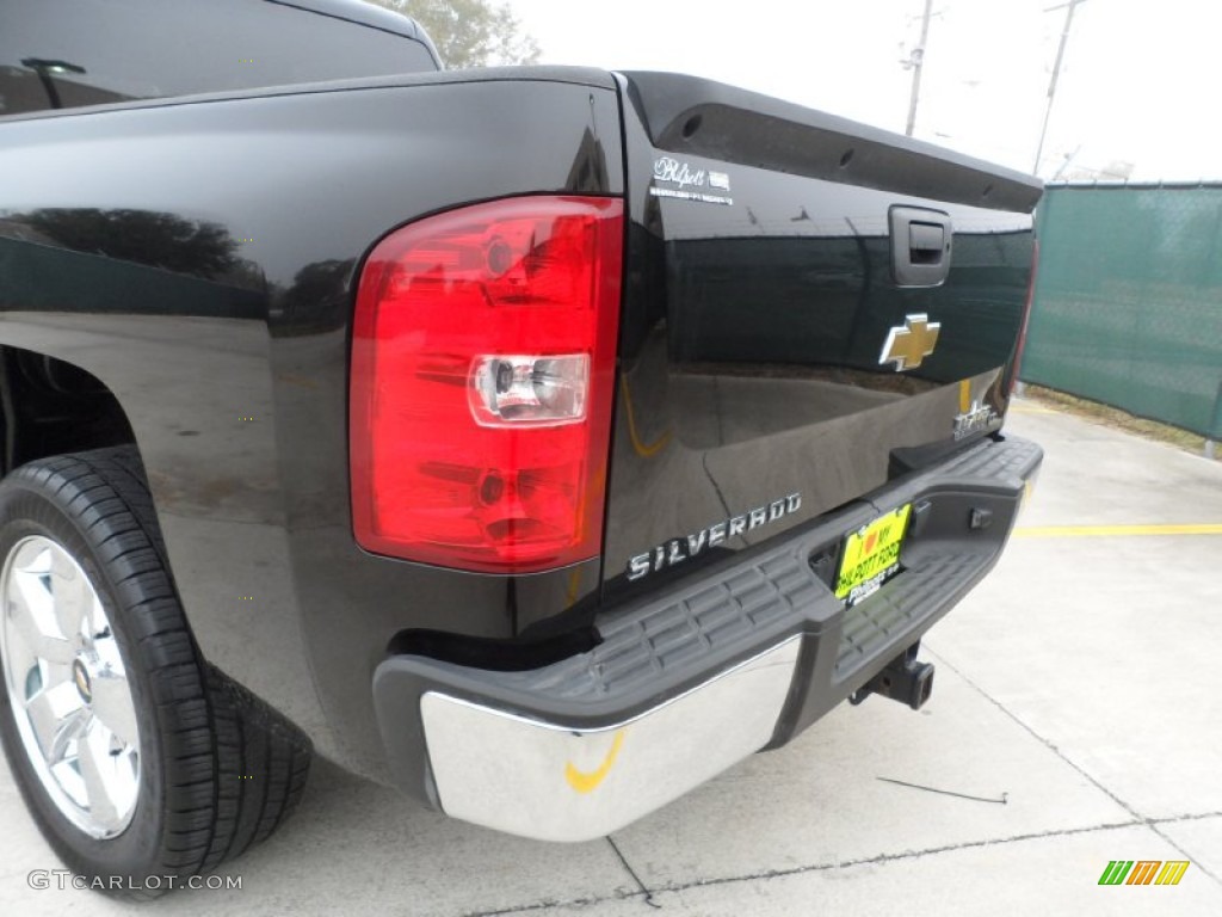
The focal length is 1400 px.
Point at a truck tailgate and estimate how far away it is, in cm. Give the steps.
Location: (795, 319)
Opposite edges: (618, 595), (898, 136)
Span in pixels = √((898 - 618)² + (595 - 136)²) = 538 px
Real span ≈ 91.4 cm
Distance = focal length · real span / span in pixels = 1400 · 91.4 / 538 = 237.8 cm
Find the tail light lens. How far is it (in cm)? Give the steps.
Location: (489, 385)
Opposite edges: (456, 564), (525, 197)
Span in pixels = √((525 - 456)² + (564 - 197)²) = 373 px
Real span ≈ 53.5 cm
Distance = focal length · real span / span in pixels = 1400 · 53.5 / 373 = 200.8 cm
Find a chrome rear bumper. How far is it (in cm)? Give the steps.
Location: (691, 669)
Opposite edges: (417, 797), (1037, 468)
Span in pixels = √((1037 - 417)² + (797 - 468)²) = 702 px
Real span ≈ 108.4 cm
Distance = focal length · real span / span in pixels = 1400 · 108.4 / 702 = 216.2 cm
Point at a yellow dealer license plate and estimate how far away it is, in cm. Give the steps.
Location: (871, 555)
Opposite edges: (843, 598), (907, 504)
Span in pixels = √((907 - 843)² + (598 - 504)²) = 114 px
Real span ≈ 22.6 cm
Distance = focal length · real span / span in pixels = 1400 · 22.6 / 114 = 277.5 cm
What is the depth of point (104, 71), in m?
3.20
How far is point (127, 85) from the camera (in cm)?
324.2
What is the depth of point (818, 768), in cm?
320.8
